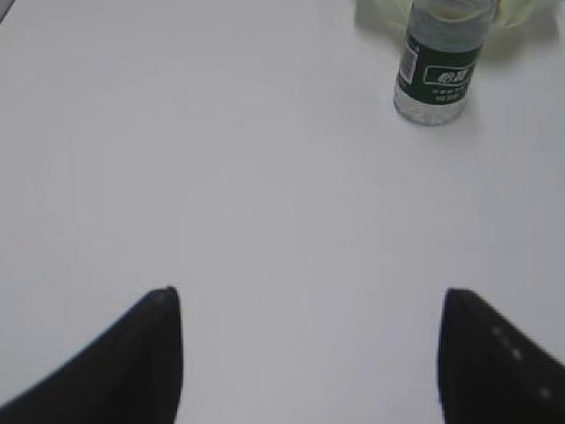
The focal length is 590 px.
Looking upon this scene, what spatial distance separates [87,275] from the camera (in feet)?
1.310

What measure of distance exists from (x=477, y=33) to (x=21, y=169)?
354 mm

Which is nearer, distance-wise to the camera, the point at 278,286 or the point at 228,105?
the point at 278,286

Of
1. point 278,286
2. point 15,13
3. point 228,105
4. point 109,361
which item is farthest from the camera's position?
point 15,13

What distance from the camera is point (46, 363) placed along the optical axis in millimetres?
364

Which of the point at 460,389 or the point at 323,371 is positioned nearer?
the point at 460,389

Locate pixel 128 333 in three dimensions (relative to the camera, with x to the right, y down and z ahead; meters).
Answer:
(-0.025, 0.020, 0.099)

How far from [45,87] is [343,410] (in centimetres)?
36.5

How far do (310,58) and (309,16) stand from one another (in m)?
0.067

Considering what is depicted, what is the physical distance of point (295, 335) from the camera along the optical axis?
0.374 m

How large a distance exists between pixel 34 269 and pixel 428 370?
0.856ft

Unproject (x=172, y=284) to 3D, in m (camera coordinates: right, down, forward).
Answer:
(-0.072, 0.047, 0.395)

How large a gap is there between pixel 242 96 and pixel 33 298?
9.06 inches

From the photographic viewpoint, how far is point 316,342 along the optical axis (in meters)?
0.371

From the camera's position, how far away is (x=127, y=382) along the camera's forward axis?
0.091 metres

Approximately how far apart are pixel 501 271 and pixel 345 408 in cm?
14.4

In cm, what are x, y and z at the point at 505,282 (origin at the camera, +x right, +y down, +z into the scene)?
(14.8, 4.7, 39.7)

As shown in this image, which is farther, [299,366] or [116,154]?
[116,154]

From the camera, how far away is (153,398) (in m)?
0.104

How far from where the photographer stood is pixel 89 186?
17.55 inches

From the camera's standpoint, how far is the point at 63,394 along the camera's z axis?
8.2 cm

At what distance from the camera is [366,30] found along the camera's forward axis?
0.566m

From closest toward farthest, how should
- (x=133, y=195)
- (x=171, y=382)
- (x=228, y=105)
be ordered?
(x=171, y=382), (x=133, y=195), (x=228, y=105)
